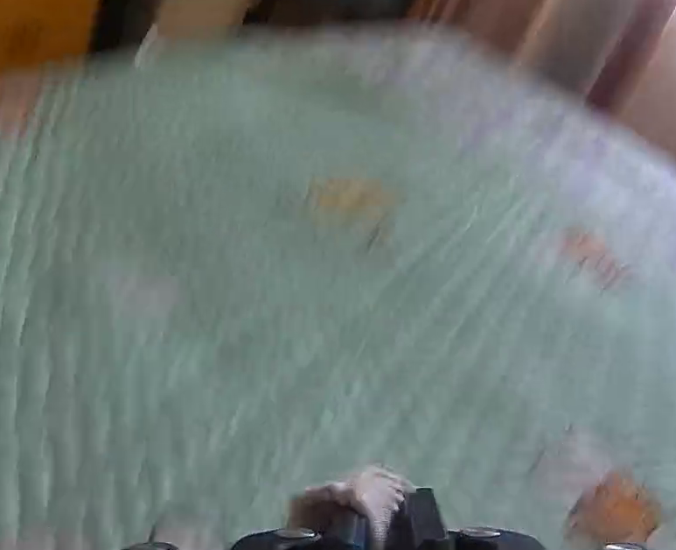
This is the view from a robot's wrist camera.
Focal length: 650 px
Question: Is point (254, 307) nearer to the point the photo was taken from than point (219, 368)?
Answer: no

Question: Tell me how far into the scene point (588, 250) sits, measured from the camera. Report lengths in centimetres. Just the number.
Answer: 74.9

Question: If I drew a straight line from point (30, 375) to point (180, 227), how long would it be? Report lengths in centimetres. Just the number.
Answer: 18.7

Question: Measure point (219, 368) to point (301, 112), straight line. Report lengths in centimetres. Just the number.
Answer: 43.7

Question: Point (301, 112) is how far from the camera? Report lengths in centimetres. Just the number.
Answer: 74.0

